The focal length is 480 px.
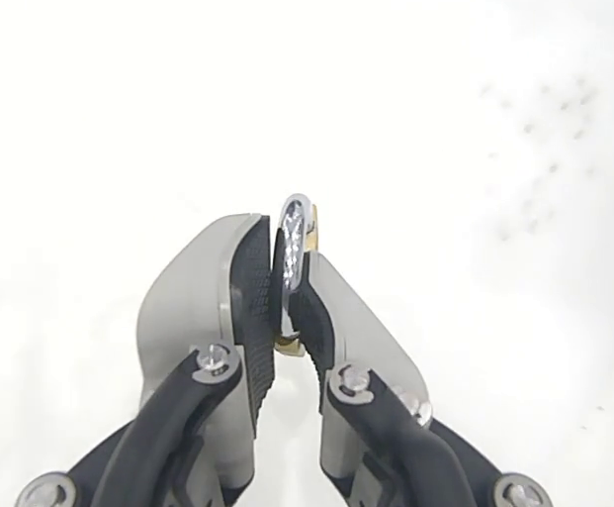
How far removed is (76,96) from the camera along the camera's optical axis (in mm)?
210

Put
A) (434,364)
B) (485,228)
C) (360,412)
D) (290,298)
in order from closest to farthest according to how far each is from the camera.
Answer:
(360,412)
(290,298)
(434,364)
(485,228)

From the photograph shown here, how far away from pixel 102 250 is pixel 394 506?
159 millimetres

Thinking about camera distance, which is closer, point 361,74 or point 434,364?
point 434,364

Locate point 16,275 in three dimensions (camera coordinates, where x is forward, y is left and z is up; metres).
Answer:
(0.180, 0.115, -0.009)

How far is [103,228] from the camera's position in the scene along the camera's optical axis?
0.634 feet

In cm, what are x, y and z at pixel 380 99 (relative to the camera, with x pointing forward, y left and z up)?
(24.1, -3.7, 7.8)

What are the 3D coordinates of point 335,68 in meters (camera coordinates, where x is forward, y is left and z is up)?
(0.242, -0.015, 0.094)

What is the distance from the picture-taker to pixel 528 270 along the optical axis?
22.5 centimetres

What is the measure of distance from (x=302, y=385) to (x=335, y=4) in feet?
0.657

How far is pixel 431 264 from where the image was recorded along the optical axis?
217mm

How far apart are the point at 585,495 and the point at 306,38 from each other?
0.251 metres

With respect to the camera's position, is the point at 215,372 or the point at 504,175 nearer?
the point at 215,372

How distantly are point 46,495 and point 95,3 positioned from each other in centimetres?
23.7

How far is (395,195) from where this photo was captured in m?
0.225

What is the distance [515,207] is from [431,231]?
4.8cm

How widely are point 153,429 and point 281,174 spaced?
0.523ft

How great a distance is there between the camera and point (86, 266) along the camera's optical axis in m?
0.187

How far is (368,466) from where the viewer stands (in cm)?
7.6

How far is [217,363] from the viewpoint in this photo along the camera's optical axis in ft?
0.274

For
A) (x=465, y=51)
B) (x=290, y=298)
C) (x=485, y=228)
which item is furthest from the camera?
(x=465, y=51)

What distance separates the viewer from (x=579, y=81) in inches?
10.71

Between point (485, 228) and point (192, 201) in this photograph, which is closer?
point (192, 201)
